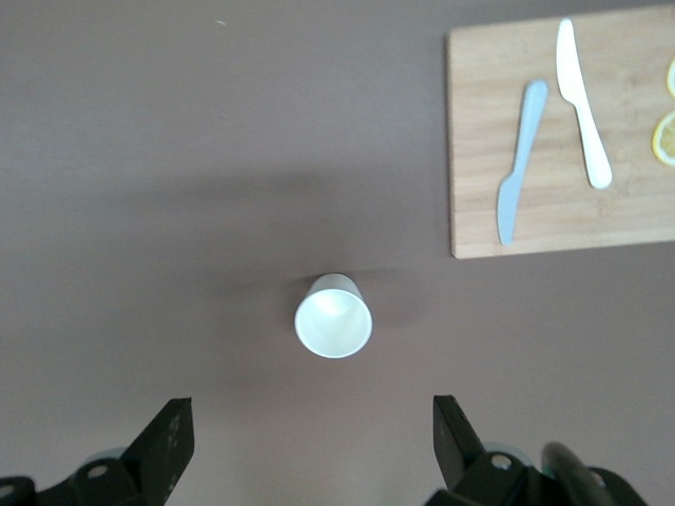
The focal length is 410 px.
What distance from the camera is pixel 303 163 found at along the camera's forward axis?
452mm

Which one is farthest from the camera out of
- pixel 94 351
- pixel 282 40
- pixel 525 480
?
pixel 94 351

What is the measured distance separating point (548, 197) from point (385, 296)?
0.705 ft

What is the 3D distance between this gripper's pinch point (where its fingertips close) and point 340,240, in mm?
322

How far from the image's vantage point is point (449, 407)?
135mm

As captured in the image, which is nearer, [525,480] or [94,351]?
[525,480]

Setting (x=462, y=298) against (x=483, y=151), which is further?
(x=462, y=298)

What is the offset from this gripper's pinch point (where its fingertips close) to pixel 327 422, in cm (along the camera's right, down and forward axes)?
(-0.6, 16.3, 37.7)

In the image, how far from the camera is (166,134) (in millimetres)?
443

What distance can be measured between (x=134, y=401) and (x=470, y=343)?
1.447 feet

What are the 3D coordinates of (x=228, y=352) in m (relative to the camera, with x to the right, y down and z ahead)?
(-0.140, 0.123, 0.513)

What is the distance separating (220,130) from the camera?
442mm

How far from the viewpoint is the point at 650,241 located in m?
0.46

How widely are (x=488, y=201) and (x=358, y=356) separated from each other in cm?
24.4

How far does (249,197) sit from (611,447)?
58.3 cm

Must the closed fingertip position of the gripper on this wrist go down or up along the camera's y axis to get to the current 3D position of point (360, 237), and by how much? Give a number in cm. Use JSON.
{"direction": "up", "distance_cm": 7.9}

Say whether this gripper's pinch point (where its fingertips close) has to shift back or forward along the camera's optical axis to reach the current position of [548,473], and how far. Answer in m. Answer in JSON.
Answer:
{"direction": "back", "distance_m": 0.057}

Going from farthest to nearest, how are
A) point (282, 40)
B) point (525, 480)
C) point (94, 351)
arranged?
point (94, 351)
point (282, 40)
point (525, 480)

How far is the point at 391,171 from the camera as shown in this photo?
0.46 metres

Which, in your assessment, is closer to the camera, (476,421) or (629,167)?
(629,167)

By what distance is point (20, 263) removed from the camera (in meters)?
0.48

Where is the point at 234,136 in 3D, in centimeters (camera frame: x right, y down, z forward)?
(-11.5, -12.9, 44.4)

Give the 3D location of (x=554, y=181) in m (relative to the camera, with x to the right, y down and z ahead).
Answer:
(0.235, -0.080, 0.445)

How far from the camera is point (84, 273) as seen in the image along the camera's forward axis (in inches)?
19.06

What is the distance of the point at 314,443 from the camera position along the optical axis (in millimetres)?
549

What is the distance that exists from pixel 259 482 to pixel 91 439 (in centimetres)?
23.5

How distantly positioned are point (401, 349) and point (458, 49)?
346mm
